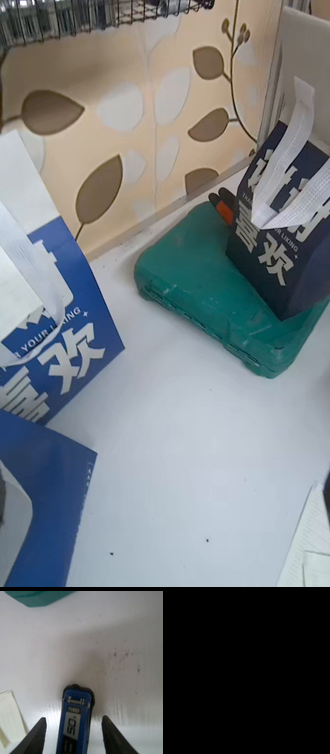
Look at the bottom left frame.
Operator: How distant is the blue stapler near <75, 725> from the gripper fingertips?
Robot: approx. 0.2 in
